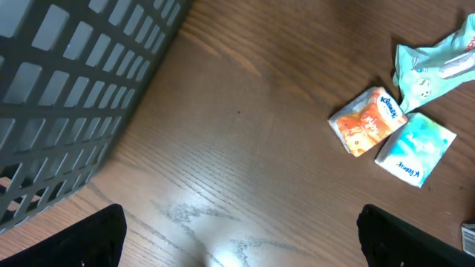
**Question:** How far is the green packet at (434,67) from the end of the gripper fingers in millimeters? Just the number.
**Answer:** 292

**Question:** Does the orange packet at (369,118) lie left or right of the jaws?
**Answer:** right

**Question:** Based on this wrist cam shot, is the teal Kleenex pack at (416,145) left of where the TCP is now? Reply YES or NO.
**Answer:** NO

**Question:** What's the remaining forward stroke to the orange packet at (369,118) in millimeters? Just the number.
**Answer:** 182

**Question:** What's the camera depth reading for the teal Kleenex pack at (416,145) in millimeters? Just the number.
**Answer:** 272

